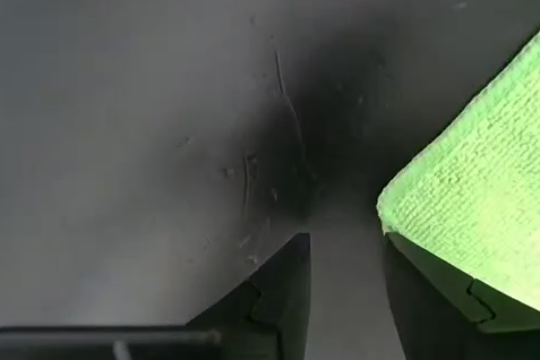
Query: To line the hand up with the green cloth near (532,197), how far left or right, and how far up or down, in cm? Answer in JSON. Count right and down as positive.
Result: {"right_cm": 6.2, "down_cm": -1.1}
Query: What is the forward (approach-axis) distance from the jaw tips to the green cloth near (532,197), in cm? Answer in JSON.
Result: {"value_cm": 1.6}
